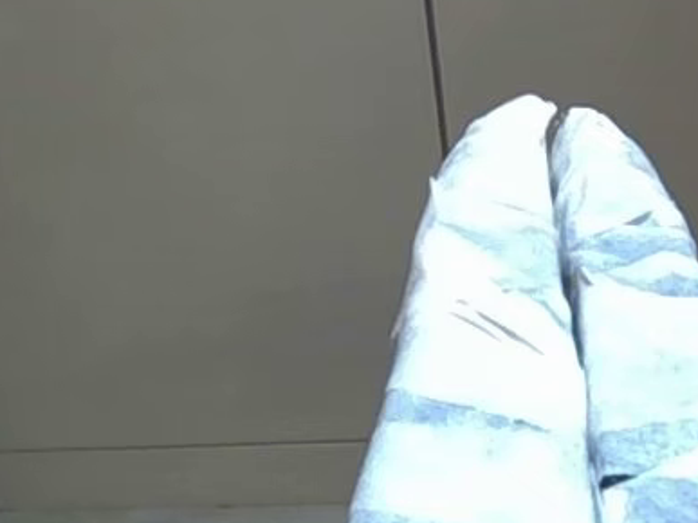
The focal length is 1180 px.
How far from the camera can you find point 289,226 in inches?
33.23

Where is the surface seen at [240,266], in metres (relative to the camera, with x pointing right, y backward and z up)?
(-0.079, -0.881, -0.002)

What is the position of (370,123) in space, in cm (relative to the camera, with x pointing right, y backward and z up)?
(1.5, -76.8, 9.1)

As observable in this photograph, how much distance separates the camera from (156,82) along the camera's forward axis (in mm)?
753

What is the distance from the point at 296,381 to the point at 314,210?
207 millimetres

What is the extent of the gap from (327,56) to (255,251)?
19.0cm

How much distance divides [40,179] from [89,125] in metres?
0.07

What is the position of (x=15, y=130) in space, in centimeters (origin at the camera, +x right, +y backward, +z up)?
(-21.8, -78.9, 8.7)

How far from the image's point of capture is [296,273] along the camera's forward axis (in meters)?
0.88

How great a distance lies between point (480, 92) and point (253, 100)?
14.6cm

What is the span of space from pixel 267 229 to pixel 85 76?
0.17m

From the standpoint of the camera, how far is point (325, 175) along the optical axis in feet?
2.64

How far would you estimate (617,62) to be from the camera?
28.12 inches

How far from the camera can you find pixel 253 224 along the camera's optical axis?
84.6 centimetres

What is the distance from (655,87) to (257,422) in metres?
0.48

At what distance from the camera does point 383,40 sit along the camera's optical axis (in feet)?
2.35

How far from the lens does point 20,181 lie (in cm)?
82.7

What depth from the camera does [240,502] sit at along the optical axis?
3.738 ft
